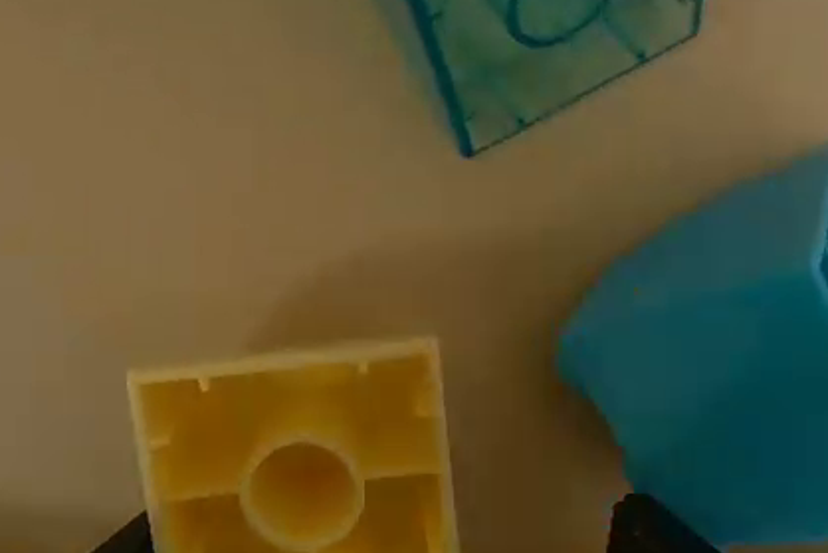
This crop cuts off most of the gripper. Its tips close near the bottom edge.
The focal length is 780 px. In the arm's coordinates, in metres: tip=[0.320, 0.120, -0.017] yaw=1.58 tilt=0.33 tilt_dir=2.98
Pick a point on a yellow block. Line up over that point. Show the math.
Yellow block: pixel (304, 496)
Spot straight below the gripper: (401, 543)
Gap right in the image ≈ -0.011 m
Gap up in the image ≈ 0.012 m
Image right, in the arm's axes = (cos(yaw), sin(yaw)) = (cos(1.58), sin(1.58)) = (-0.009, 1.000)
Image up, in the arm's axes = (-sin(yaw), cos(yaw)) = (-1.000, -0.009)
Move = gap right × image right + gap up × image up = -0.011 × (-0.009, 1.000) + 0.012 × (-1.000, -0.009) = (-0.012, -0.011) m
Goal = tip + move = (0.320, 0.120) + (-0.012, -0.011) = (0.308, 0.109) m
Length of the move = √((-0.012)² + (-0.011)²) = 0.016 m
Lined up before moving (within 0.02 m)? 0.016 < 0.02, so yes
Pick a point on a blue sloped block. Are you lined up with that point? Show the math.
Blue sloped block: pixel (737, 355)
Spot straight below the gripper: (401, 543)
Gap right in the image ≈ 0.033 m
Gap up in the image ≈ 0.027 m
Image right, in the arm's axes = (cos(yaw), sin(yaw)) = (cos(1.58), sin(1.58)) = (-0.009, 1.000)
Image up, in the arm's axes = (-sin(yaw), cos(yaw)) = (-1.000, -0.009)
Move = gap right × image right + gap up × image up = 0.033 × (-0.009, 1.000) + 0.027 × (-1.000, -0.009) = (-0.027, 0.033) m
Goal = tip + move = (0.320, 0.120) + (-0.027, 0.033) = (0.293, 0.153) m
Length of the move = √((-0.027)² + 0.033²) = 0.043 m
Lined up (within 0.02 m)? 0.043 ≥ 0.02, so no
